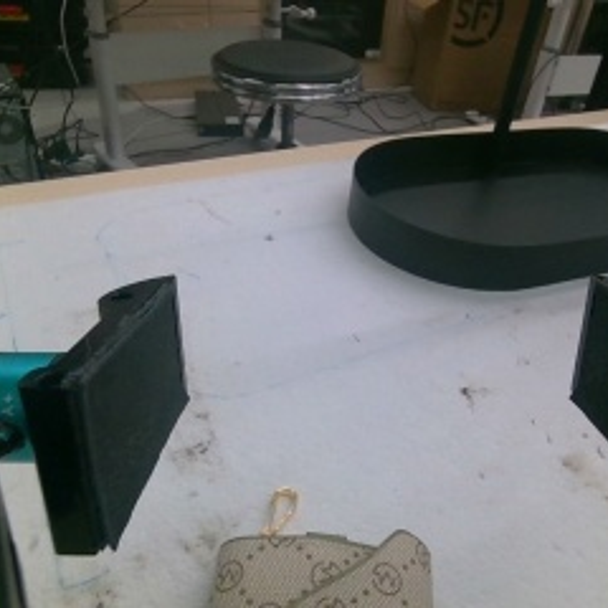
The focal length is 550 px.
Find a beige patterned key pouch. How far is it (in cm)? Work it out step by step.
Pixel: (292, 571)
Opposite edges: (219, 557), (429, 557)
Size in the image = 429 - 219 = 210 px
Real size: about 6.1 cm
Distance = focal length * real size / size in the image = 550 * 6.1 / 210 = 16.0 cm
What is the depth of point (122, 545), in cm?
17.9
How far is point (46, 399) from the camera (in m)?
0.068
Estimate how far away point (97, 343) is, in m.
0.078
